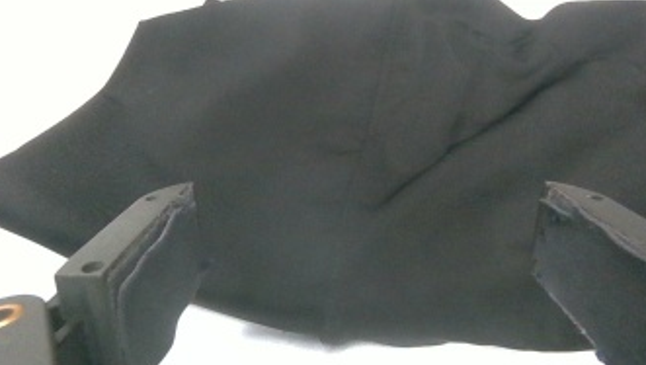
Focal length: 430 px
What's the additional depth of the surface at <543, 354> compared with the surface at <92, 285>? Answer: 7.6 centimetres
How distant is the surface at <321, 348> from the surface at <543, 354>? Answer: 7.3 centimetres
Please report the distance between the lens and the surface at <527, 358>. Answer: 13.8 centimetres
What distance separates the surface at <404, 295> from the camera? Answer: 13.6 centimetres
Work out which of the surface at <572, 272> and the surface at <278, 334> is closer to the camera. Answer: the surface at <572, 272>
